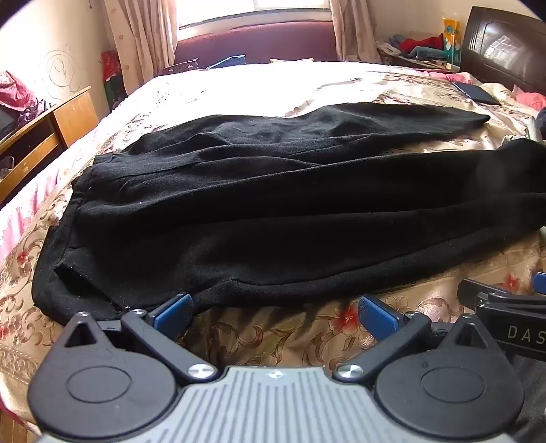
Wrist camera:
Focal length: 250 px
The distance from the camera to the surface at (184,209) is 217mm.
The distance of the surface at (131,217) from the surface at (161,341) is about 183mm.
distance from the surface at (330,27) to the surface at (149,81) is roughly 1466mm
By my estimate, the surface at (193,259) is 202mm from the camera.
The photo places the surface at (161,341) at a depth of 73mm.
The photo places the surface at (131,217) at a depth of 216mm.
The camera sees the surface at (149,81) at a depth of 1037mm.
